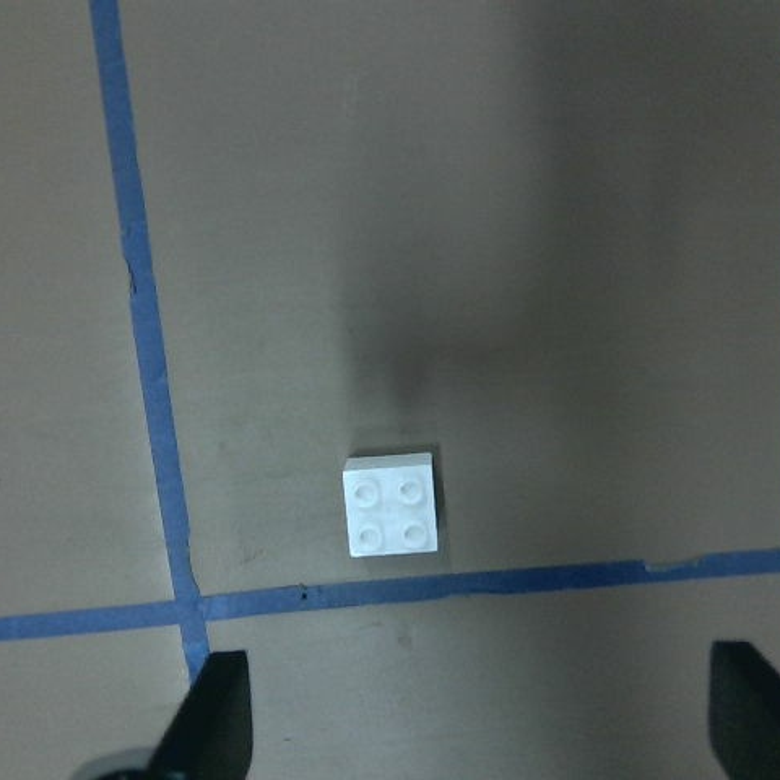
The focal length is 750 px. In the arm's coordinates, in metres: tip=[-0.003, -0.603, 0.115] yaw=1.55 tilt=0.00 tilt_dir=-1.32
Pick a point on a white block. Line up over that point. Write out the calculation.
White block: pixel (390, 499)
Where the gripper would land: (451, 506)
Error right in the picture: about -0.022 m
Error up in the picture: about 0.008 m
Picture right, in the arm's axes = (cos(yaw), sin(yaw)) = (cos(1.55), sin(1.55)) = (0.021, 1.000)
Picture up, in the arm's axes = (-sin(yaw), cos(yaw)) = (-1.000, 0.021)
Move = error right * picture right + error up * picture up = -0.022 * (0.021, 1.000) + 0.008 * (-1.000, 0.021) = (-0.008, -0.022) m
New position = tip + move = (-0.003, -0.603) + (-0.008, -0.022) = (-0.011, -0.625) m
Length of the move = sqrt((-0.008)^2 + (-0.022)^2) = 0.023 m
Lined up before the move (within 0.02 m)? 0.023 >= 0.02, so no
